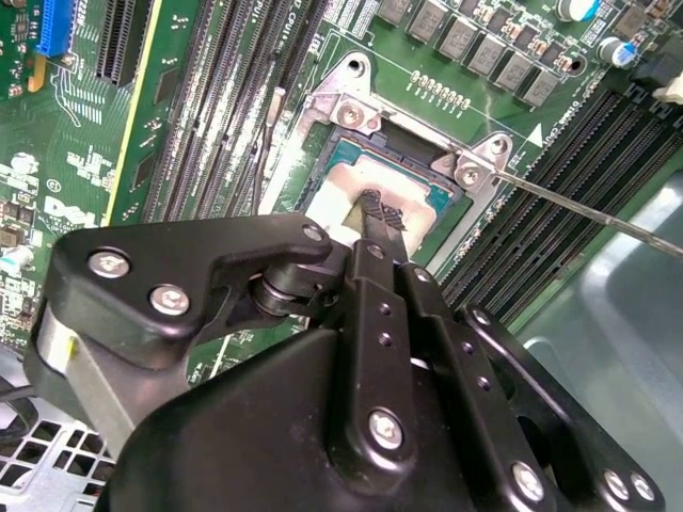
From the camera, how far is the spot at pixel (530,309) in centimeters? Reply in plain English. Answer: Measured from the camera, the spot at pixel (530,309) is 18.4 centimeters away.
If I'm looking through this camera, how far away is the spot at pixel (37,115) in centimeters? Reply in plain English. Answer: Looking through the camera, the spot at pixel (37,115) is about 14.3 centimeters away.
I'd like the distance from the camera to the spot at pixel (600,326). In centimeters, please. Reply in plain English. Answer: The spot at pixel (600,326) is at a depth of 15.7 centimeters.
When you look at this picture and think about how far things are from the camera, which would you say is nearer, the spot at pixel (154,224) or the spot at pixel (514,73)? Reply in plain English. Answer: Comparing the spot at pixel (154,224) with the spot at pixel (514,73), the nearer to the camera is the spot at pixel (154,224).
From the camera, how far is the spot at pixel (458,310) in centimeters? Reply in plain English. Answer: The distance between the lens and the spot at pixel (458,310) is 11.9 centimeters.
